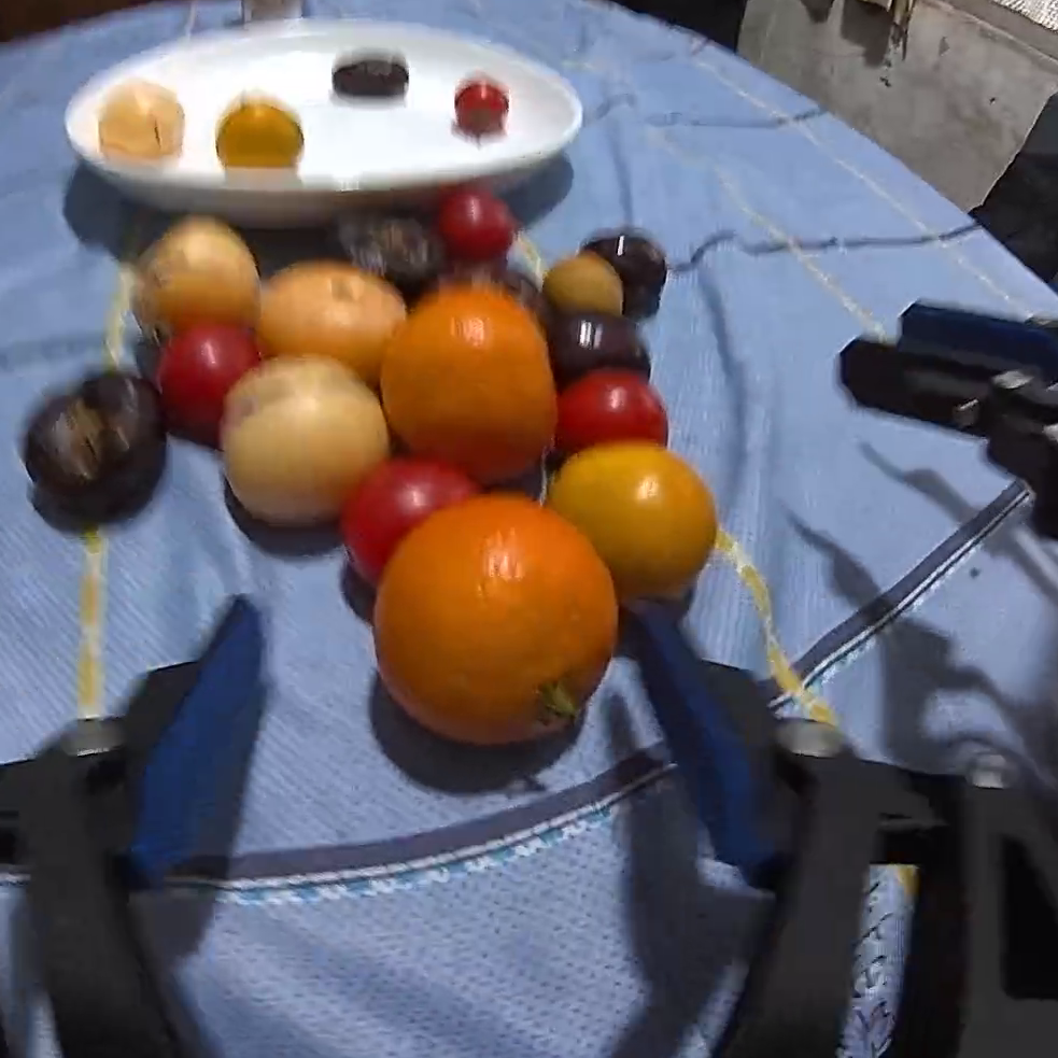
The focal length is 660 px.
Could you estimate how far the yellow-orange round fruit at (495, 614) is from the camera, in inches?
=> It's about 4.2 in away.
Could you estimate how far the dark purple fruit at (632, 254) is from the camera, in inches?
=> It's about 8.7 in away.
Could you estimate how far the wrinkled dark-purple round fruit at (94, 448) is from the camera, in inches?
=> It's about 5.8 in away.
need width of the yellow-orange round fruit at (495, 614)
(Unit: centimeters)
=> That'd be about 4.4 cm.
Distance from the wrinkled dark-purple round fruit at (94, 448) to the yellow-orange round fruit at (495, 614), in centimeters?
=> They're about 10.6 cm apart.
